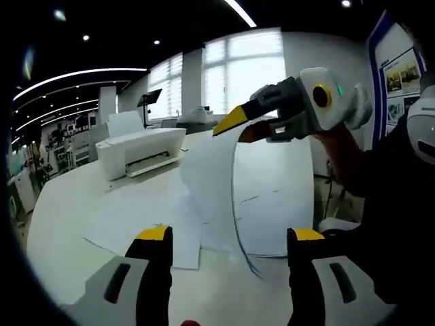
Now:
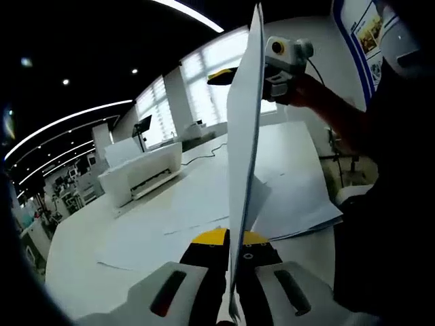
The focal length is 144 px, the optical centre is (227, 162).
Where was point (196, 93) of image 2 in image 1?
[211, 79]
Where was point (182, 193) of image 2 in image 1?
[176, 182]
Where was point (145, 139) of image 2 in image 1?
[149, 111]
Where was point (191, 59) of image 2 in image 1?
[215, 45]
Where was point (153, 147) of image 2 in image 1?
[155, 121]
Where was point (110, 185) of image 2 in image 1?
[106, 157]
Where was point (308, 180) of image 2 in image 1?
[298, 205]
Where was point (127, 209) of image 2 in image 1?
[119, 185]
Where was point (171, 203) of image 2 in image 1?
[164, 191]
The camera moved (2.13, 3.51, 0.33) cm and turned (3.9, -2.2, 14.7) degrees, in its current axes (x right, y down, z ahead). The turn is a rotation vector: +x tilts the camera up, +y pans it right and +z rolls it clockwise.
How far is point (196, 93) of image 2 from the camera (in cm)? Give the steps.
Same point in image 1: (211, 79)
Lens distortion: too large to triangulate
Depth by eye ≈ 271.5 cm
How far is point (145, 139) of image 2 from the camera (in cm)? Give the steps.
Same point in image 1: (149, 111)
Lens distortion: too large to triangulate
Depth by eye ≈ 249.1 cm
